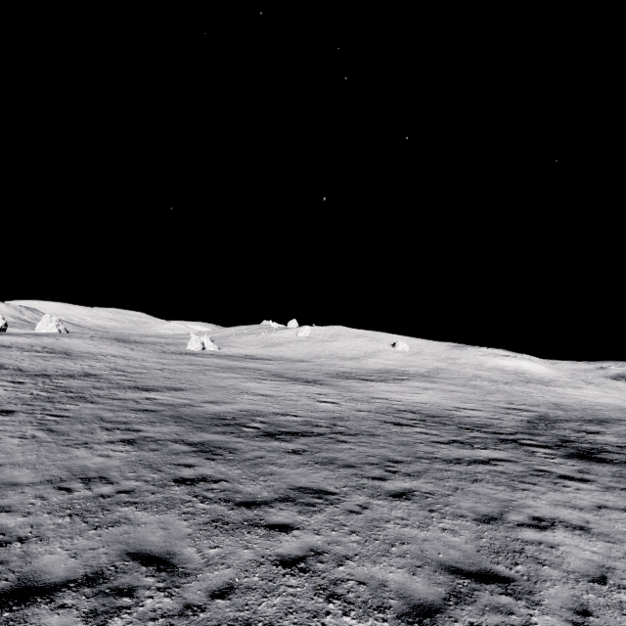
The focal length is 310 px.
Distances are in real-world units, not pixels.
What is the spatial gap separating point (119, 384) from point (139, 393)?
3.43 m

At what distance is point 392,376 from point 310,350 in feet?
82.5

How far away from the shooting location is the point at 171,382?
24.3 m

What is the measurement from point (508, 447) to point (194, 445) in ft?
45.9

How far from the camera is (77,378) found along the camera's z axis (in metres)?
22.5

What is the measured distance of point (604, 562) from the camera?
6438 millimetres

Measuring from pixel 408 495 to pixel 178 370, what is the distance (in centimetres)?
2823

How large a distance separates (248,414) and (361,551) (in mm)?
11344

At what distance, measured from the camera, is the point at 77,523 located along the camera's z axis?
6.11 metres

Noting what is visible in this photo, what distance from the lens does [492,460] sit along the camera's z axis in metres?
12.6

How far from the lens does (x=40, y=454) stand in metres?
9.13

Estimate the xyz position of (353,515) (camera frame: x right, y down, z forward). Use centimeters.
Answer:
(95, 477, 735)

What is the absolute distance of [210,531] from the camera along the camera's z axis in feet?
20.5

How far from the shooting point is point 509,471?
11375 mm

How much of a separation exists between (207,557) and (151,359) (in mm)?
37689

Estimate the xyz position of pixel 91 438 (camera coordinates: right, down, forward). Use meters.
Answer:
(-7.64, 4.34, 10.80)

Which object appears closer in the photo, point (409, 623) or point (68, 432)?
point (409, 623)

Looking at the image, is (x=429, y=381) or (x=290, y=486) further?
(x=429, y=381)

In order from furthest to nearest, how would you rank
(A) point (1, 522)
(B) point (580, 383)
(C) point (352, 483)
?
(B) point (580, 383) > (C) point (352, 483) > (A) point (1, 522)

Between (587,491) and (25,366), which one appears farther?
(25,366)

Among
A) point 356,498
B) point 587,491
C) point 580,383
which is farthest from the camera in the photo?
point 580,383

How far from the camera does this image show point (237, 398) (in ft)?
67.7

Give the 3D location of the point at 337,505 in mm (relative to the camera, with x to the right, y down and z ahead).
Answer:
(621, 4785, 7793)
